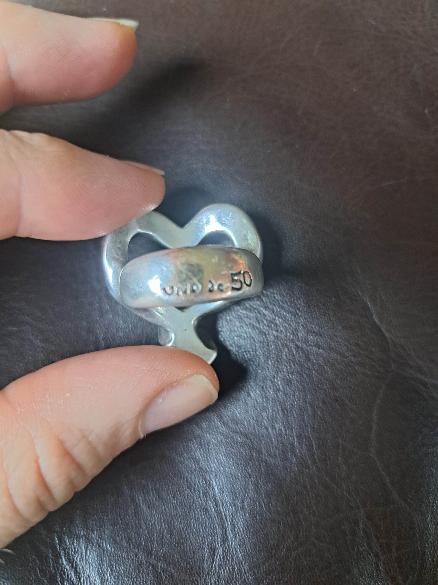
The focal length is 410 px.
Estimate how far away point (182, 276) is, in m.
0.060
